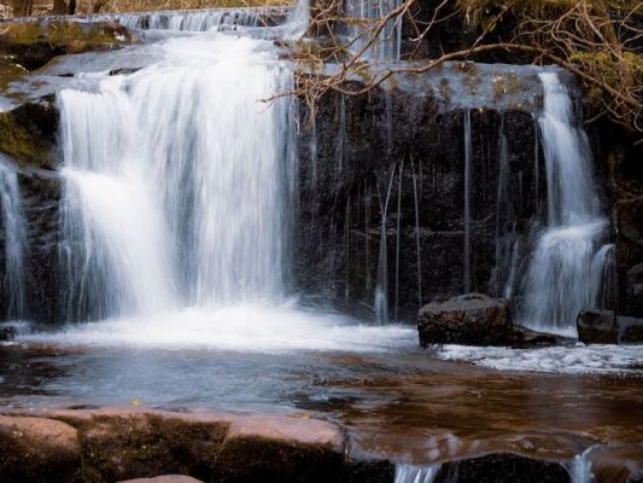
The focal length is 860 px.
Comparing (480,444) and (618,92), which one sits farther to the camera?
(618,92)

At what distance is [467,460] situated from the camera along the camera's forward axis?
4.47 meters

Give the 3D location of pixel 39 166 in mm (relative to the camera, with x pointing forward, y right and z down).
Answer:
(11045, -3646, -974)

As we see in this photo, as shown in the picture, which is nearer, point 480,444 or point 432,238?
point 480,444

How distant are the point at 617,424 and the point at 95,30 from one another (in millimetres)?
13268

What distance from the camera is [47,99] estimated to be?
11684 millimetres

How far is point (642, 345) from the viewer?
9267 millimetres

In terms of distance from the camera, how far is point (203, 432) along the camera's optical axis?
4796 millimetres

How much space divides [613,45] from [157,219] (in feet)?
20.4

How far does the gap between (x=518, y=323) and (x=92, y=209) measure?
5.57 meters

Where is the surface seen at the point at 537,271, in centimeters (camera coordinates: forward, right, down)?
(1129, 282, 39)

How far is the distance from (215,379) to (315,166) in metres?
5.60

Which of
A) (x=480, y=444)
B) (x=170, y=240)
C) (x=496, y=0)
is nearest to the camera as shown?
(x=480, y=444)

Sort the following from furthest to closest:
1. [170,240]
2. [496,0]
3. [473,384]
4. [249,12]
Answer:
[249,12] → [496,0] → [170,240] → [473,384]

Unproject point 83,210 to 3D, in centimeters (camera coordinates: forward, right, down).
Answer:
(1068, -297, -38)

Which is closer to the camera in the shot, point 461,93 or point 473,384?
point 473,384

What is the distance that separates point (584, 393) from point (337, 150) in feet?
20.6

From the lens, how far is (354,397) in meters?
6.10

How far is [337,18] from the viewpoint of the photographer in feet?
27.2

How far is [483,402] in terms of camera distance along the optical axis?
5891 mm

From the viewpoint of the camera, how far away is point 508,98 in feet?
39.8

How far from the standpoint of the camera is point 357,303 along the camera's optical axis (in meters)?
11.8

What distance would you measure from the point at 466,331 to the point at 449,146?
3.59 m
